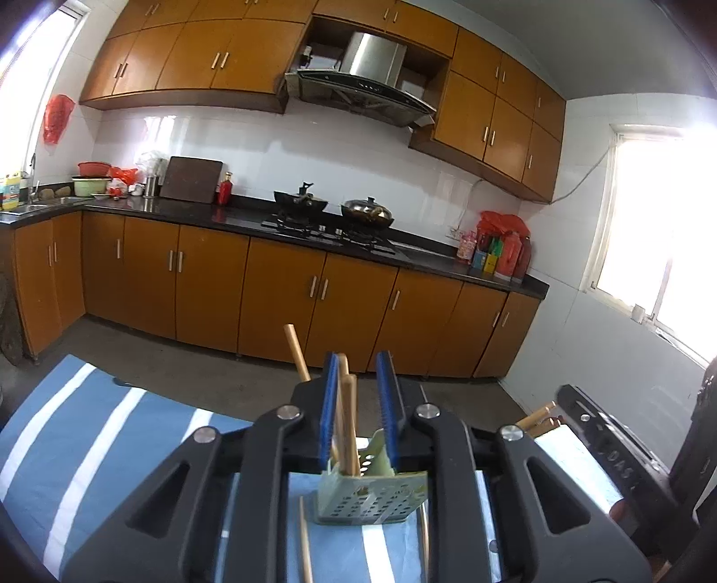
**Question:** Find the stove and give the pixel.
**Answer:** (321, 234)

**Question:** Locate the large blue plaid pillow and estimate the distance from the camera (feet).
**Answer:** The camera can't see the large blue plaid pillow from here.

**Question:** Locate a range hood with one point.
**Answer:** (363, 85)

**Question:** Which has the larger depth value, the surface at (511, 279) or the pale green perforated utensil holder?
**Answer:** My answer is the surface at (511, 279).

